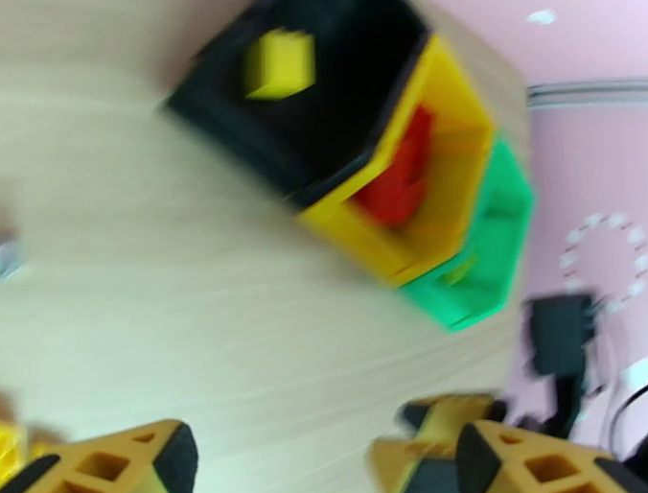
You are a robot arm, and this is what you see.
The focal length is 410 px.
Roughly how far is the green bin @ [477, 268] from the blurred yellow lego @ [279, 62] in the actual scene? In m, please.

0.305

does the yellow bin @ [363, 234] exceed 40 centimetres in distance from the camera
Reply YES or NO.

NO

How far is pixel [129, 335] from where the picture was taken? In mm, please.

237

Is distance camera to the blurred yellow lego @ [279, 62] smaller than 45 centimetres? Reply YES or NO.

YES

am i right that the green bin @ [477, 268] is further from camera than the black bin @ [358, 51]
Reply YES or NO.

YES

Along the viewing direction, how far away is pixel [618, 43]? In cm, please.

37.5

